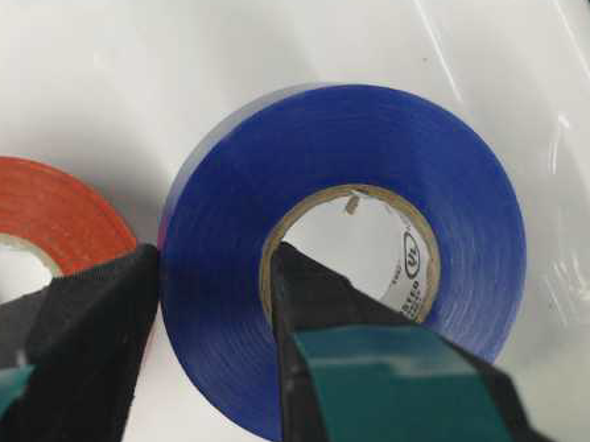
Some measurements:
Check which of the white case at (516, 94) and the blue tape at (338, 173) is farther from the camera. the white case
Find the distance between the surface at (453, 93) and the camera. Report lengths in millimeters. 242 millimetres
Distance from camera: which is greater, the surface at (145, 201) or the surface at (247, 195)? the surface at (145, 201)
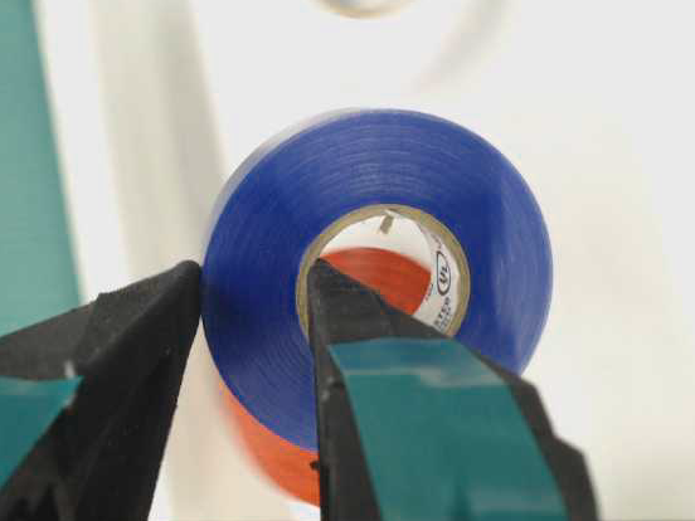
Check which of the surface at (404, 179) and the surface at (117, 4) is farther from the camera. the surface at (117, 4)
Find the distance between the surface at (596, 242) and the camera. Report lengths in millimeters. 263 millimetres
Distance from camera: which is greater, the surface at (175, 327) or the blue roll at (378, 268)? the blue roll at (378, 268)
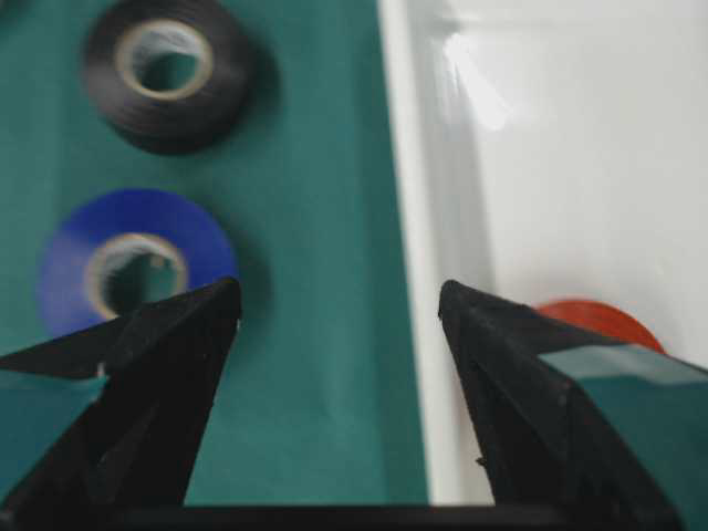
Check which of the red tape at (596, 321) and the surface at (587, 488) is farther from the camera. the red tape at (596, 321)
Find the distance between the surface at (62, 347) and the camera. Report lengths in millimeters. 103 millimetres
